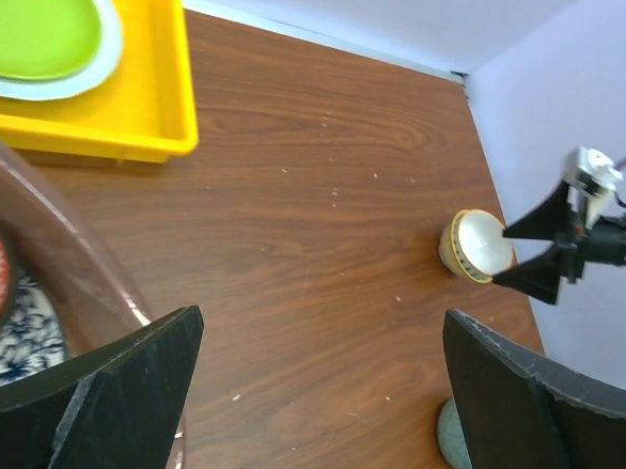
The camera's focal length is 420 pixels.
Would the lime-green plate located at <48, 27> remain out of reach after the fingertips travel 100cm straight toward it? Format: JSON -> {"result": false}
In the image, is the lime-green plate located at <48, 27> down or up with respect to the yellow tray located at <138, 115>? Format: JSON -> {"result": "up"}
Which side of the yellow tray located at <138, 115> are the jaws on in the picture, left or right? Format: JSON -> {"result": "right"}
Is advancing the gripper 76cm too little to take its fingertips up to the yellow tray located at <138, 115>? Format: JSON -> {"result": false}
